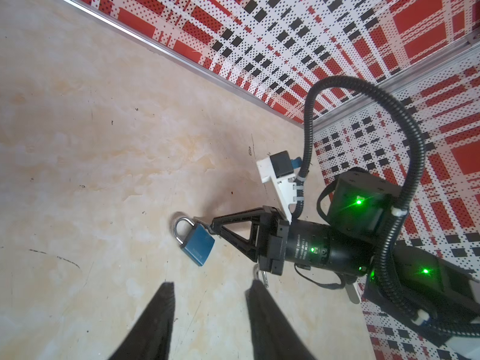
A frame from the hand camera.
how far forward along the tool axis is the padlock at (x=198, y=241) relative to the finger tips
164 millimetres
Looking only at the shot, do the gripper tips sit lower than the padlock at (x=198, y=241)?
Yes
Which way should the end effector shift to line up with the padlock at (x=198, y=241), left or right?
Left
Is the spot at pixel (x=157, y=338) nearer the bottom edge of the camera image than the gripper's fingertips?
Yes
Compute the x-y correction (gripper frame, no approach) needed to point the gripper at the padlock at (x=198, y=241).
16 millimetres left / 123 millimetres down
